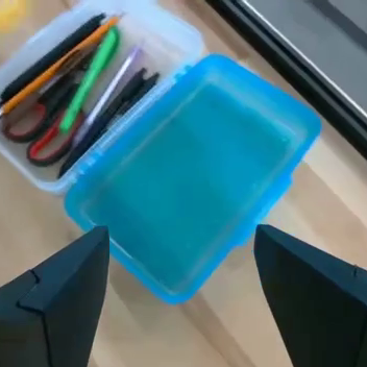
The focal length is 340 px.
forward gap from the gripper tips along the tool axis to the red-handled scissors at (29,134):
22.4 centimetres
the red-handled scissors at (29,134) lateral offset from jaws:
left by 13.5 centimetres
